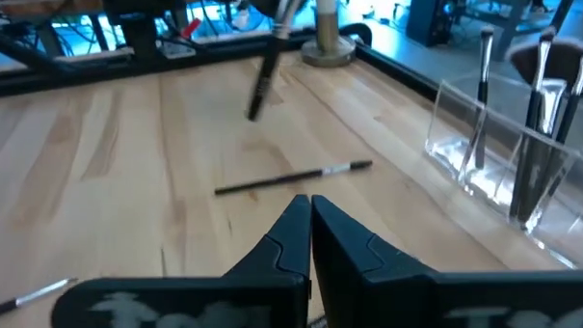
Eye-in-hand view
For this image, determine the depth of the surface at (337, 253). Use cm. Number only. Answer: 7.4
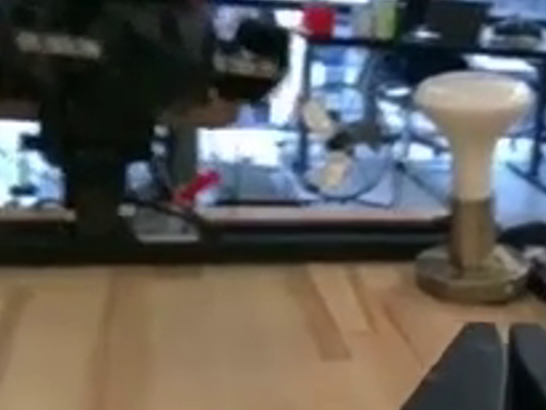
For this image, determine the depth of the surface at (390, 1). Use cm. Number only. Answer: 424.6
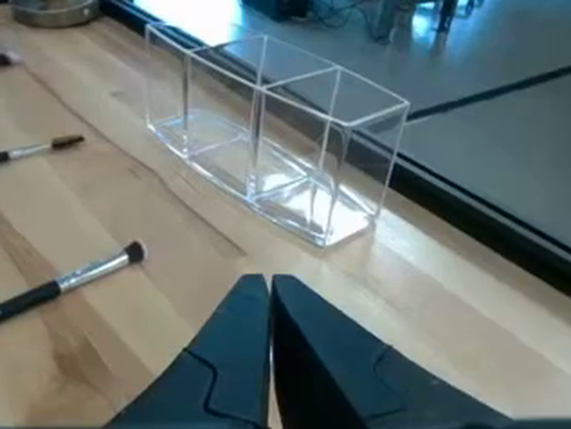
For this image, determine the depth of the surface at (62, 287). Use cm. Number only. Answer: 28.2
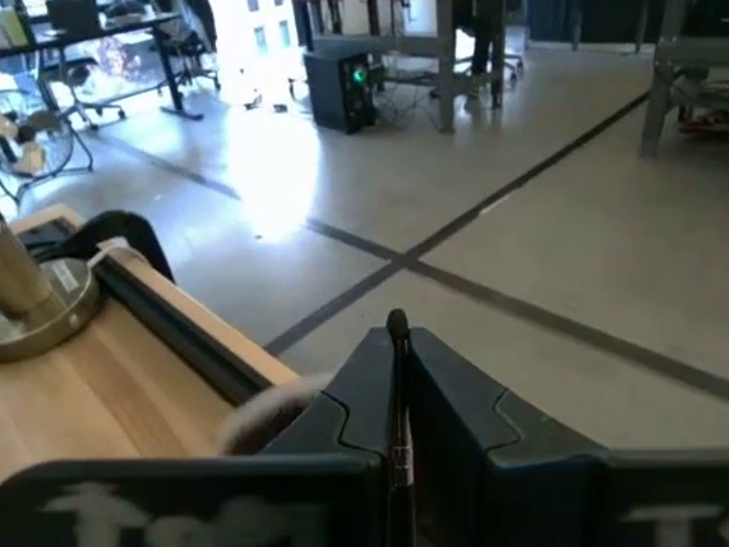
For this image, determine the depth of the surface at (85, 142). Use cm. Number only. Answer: 384.9
